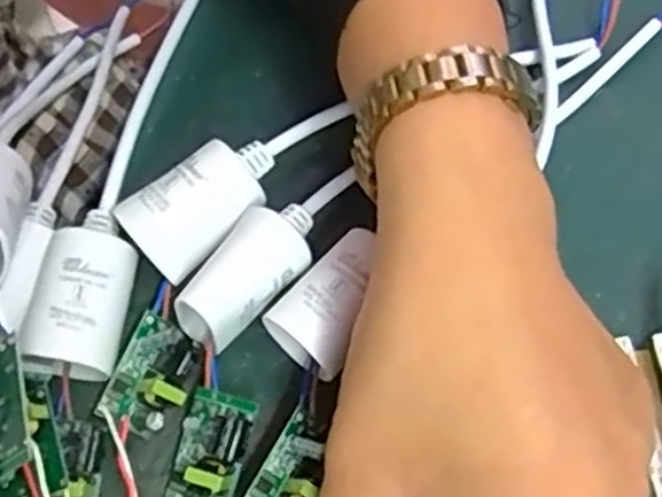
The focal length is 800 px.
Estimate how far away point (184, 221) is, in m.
0.254
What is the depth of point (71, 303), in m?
0.239
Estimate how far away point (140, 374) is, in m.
0.245
